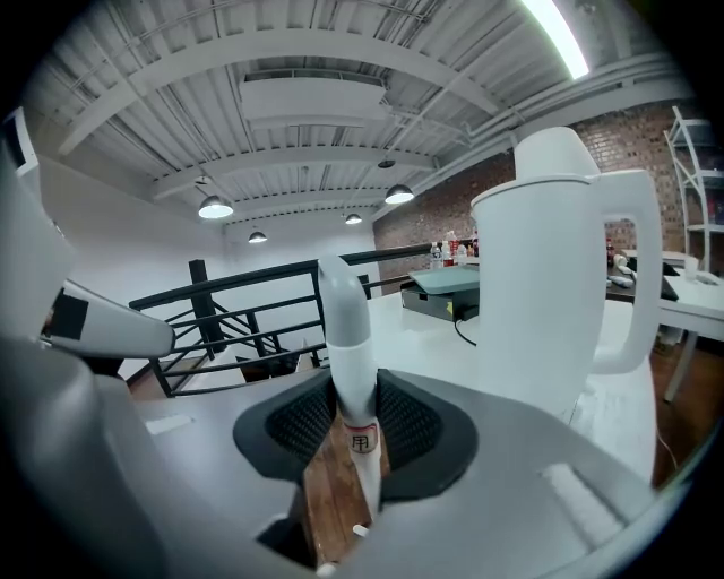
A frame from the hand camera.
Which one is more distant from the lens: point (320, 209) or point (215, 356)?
point (320, 209)

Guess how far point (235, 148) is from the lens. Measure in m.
1.9

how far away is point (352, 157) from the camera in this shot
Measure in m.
2.6

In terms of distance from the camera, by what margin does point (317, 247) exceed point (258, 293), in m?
1.0

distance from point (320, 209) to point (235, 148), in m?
4.1

